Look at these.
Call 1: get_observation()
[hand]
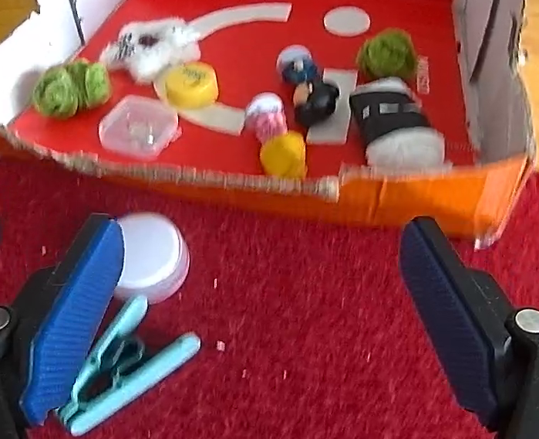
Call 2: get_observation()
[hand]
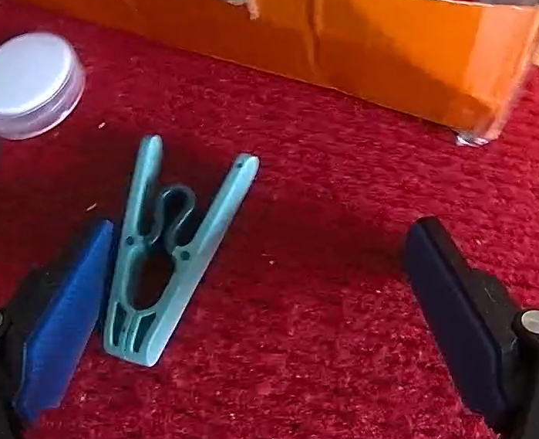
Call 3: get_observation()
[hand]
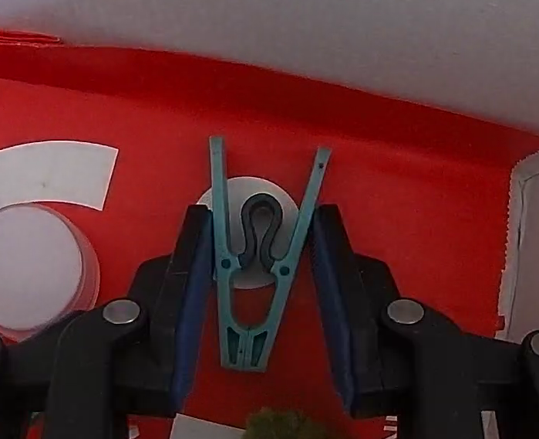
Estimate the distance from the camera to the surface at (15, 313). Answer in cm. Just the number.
11.4
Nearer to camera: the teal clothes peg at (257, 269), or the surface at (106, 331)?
surface at (106, 331)
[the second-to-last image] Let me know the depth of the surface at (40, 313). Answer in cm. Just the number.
8.0
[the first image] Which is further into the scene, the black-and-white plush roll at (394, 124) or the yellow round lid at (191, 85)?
yellow round lid
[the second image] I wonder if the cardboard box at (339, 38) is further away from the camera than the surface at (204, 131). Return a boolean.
False
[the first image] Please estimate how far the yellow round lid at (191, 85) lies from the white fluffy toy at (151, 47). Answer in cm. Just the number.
4.9
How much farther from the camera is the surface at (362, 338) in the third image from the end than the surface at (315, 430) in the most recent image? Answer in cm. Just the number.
6.6
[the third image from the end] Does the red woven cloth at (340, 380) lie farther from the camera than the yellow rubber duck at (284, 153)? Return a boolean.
False
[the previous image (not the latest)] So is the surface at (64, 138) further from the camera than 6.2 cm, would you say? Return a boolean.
True
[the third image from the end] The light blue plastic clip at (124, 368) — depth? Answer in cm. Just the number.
16.6
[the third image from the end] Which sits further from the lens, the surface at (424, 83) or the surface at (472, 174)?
surface at (424, 83)
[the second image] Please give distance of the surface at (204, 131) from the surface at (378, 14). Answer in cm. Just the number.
6.6
